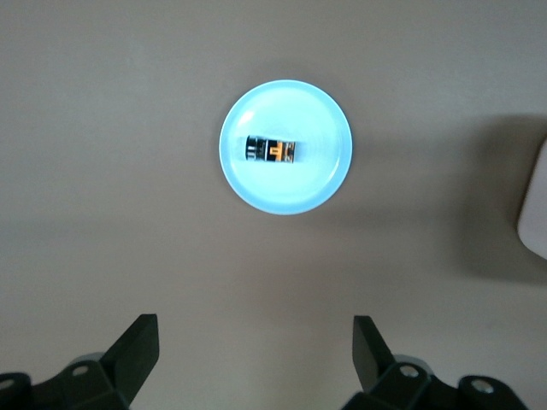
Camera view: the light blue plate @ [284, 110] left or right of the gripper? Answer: right
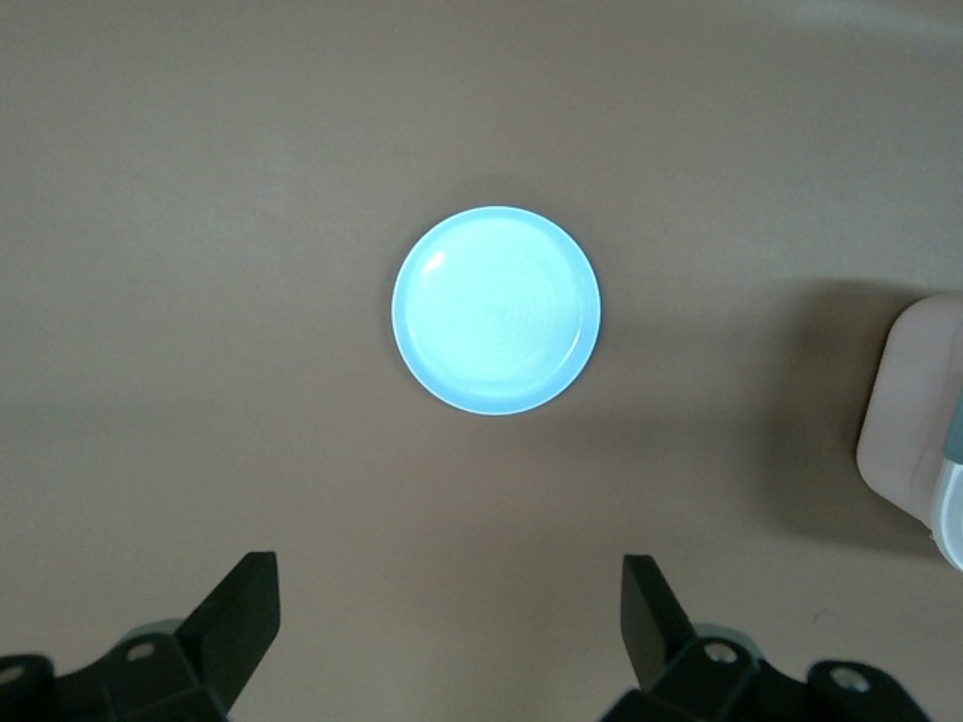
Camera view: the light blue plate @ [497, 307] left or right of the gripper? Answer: right
